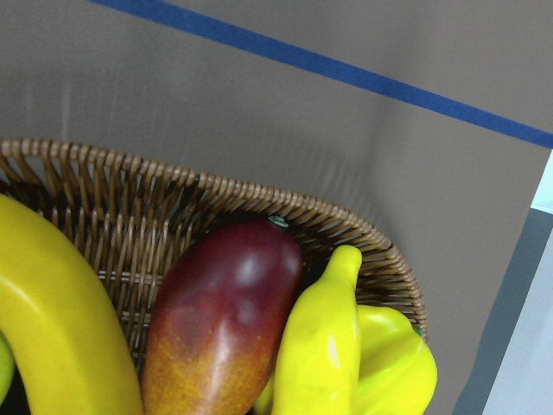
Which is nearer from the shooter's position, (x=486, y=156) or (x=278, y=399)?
(x=278, y=399)

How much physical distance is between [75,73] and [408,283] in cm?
19.5

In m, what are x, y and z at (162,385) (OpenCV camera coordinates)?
(-0.048, 0.075, 0.168)

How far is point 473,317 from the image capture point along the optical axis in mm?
300

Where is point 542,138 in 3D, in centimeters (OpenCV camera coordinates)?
(18.2, -4.6, 27.2)

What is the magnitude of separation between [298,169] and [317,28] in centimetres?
7.4

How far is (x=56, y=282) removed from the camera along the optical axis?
0.504 feet

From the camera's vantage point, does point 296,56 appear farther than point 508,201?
No

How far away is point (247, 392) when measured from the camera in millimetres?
171

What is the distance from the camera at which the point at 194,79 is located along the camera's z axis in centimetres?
19.7

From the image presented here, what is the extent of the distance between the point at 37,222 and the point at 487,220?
0.27 m

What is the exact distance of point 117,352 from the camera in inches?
6.66

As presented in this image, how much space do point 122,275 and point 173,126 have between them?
0.08 meters

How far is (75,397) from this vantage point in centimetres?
15.3

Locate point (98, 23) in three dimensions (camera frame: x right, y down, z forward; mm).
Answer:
(-80, -82, 179)

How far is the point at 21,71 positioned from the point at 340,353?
0.18 metres

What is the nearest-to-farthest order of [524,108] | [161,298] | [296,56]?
[161,298] < [296,56] < [524,108]

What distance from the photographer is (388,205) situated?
0.25 m

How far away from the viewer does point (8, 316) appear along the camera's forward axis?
5.81 inches

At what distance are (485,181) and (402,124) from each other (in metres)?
0.08

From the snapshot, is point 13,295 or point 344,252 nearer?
point 13,295

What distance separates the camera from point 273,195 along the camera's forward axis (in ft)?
0.59

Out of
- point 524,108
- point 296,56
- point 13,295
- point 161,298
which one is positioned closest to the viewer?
point 13,295
